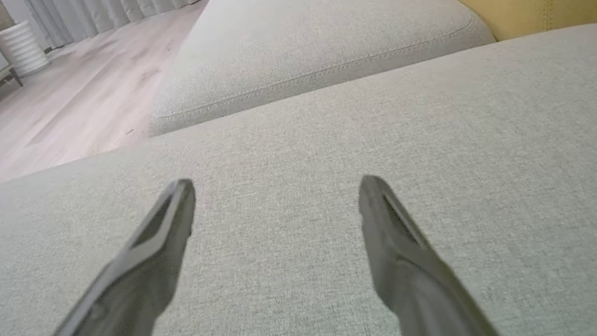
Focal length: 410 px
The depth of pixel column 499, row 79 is 35.1 centimetres.
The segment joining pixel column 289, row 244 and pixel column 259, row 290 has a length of 3.4 centimetres.
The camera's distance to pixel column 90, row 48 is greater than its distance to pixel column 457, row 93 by 283.0 centimetres.
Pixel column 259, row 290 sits 22.3 centimetres from the camera.
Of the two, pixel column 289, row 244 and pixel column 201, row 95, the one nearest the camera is pixel column 289, row 244.
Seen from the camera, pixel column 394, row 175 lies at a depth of 27.3 centimetres.
